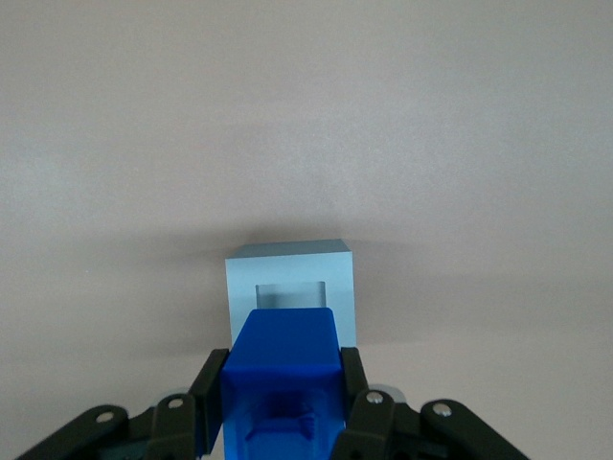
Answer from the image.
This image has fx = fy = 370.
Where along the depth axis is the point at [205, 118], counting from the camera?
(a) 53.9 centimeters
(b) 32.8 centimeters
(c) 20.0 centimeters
(b)
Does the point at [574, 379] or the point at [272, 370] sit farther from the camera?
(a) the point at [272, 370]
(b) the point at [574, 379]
(b)
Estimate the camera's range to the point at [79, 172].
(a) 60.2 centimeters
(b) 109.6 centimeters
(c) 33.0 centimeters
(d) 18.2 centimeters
(c)
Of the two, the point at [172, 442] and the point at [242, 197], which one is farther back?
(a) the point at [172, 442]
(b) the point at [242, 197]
(b)
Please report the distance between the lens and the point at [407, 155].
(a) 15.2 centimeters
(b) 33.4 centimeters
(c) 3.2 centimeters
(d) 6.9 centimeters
(b)
